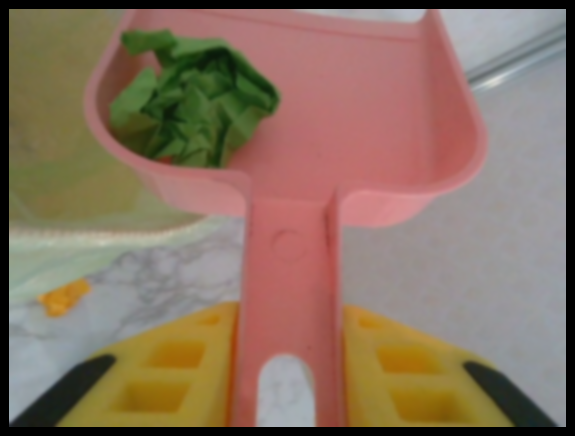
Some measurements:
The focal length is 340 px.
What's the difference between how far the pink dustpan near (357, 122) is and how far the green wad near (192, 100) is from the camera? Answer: Around 1.2 inches, I think.
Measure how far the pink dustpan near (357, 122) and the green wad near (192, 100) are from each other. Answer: roughly 2.8 inches
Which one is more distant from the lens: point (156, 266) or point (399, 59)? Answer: Point (156, 266) is further.
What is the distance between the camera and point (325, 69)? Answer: Roughly 6.3 inches from the viewpoint.
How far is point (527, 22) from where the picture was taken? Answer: It's 18.1 inches away.
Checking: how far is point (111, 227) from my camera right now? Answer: About 5.2 inches.
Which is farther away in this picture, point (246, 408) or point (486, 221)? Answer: The farther one is point (486, 221).
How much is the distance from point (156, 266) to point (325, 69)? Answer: The distance is about 15.4 inches.
